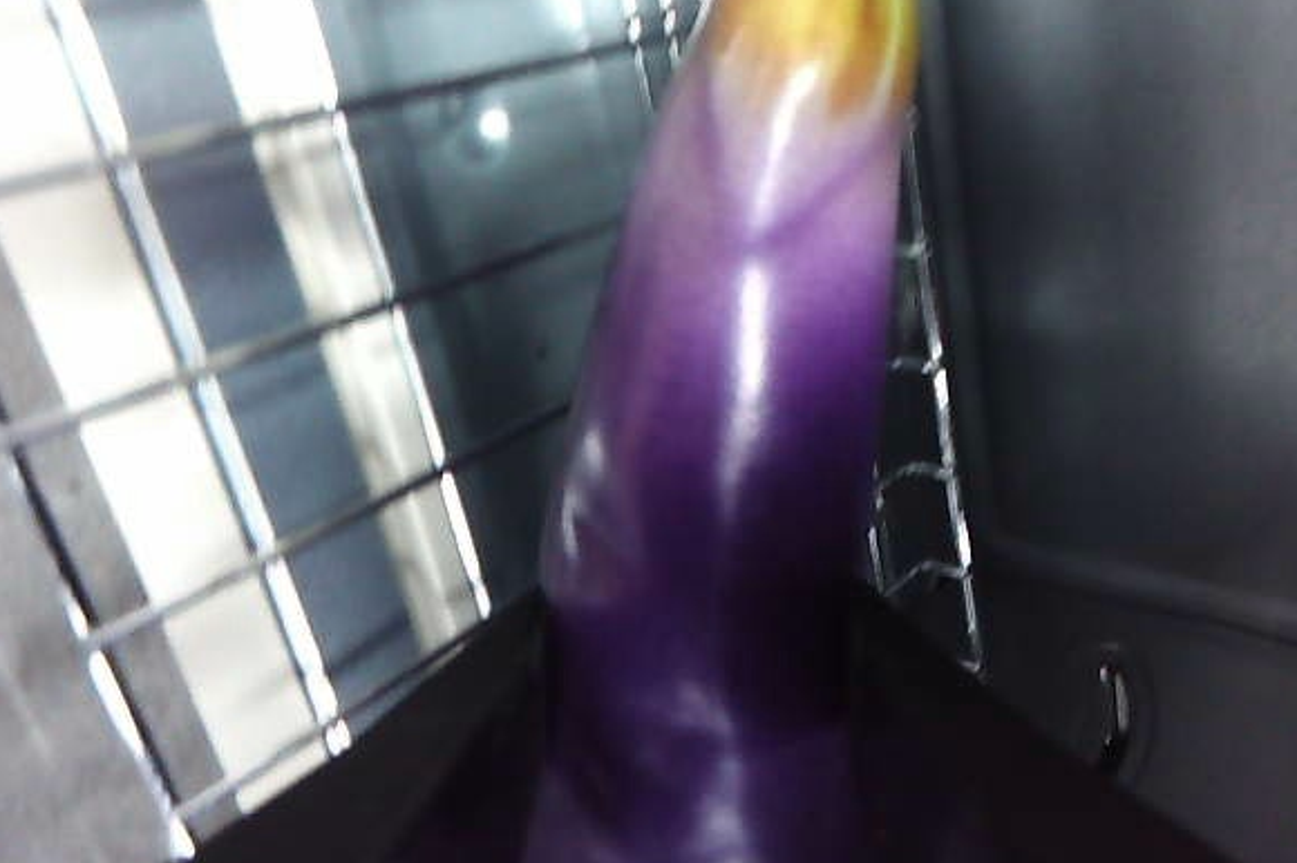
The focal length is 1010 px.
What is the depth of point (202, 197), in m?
0.17
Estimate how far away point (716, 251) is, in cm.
9.6
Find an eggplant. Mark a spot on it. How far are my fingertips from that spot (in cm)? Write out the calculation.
Where the fingertips would meet: pixel (696, 621), depth ≈ 12.3 cm
Eggplant: pixel (727, 517), depth ≈ 9.7 cm
Forward = object depth − fingertip depth = 9.7 − 12.3 = -2.6 cm
Right of the fingertips ≈ 0.3 cm
Down from the fingertips ≈ -1.6 cm
Distance = √(forward² + right² + down²) = √((-2.6)² + 0.3² + (-1.6)²) = 3.1 cm
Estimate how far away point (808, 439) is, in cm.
9.8
